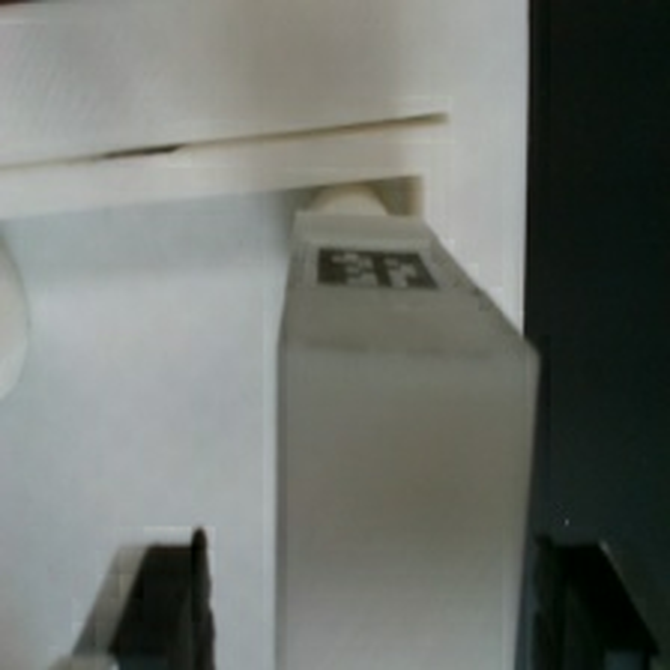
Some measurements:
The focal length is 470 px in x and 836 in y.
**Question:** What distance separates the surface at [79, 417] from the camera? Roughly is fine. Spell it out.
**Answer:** Fifteen centimetres.

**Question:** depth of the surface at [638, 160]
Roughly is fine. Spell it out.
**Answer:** Fifteen centimetres.

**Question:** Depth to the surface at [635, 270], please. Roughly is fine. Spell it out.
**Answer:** Sixteen centimetres.

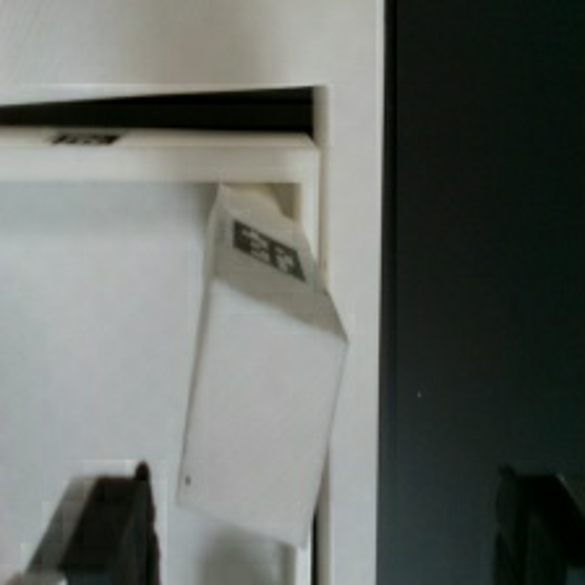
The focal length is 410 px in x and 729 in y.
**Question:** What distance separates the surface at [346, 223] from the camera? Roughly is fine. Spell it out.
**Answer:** Fifteen centimetres.

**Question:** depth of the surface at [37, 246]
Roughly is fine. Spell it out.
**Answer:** Sixteen centimetres.

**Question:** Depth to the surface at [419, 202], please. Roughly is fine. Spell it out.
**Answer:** Eighteen centimetres.

